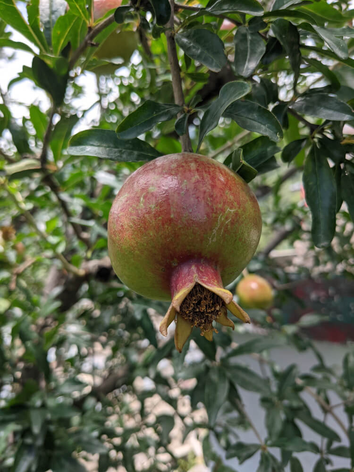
Operator: narrower than 28 mm, the green leaf located at (320, 197)? (yes/no)
Robot: yes
Operator: Do you know how wide the unripe pomegranate located at (184, 239) is, in millimetres? Just the number.
Robot: 69
Operator: Could you tell me the width of the pomegranate calyx, in millimetres? Just the number.
Robot: 36
Operator: the tree branch located at (90, 39), width
In millimetres, please. Just the number.
Robot: 5
Operator: The unripe pomegranate located at (184, 239) or the green leaf located at (320, 197): which one is nearer the camera?
Robot: unripe pomegranate
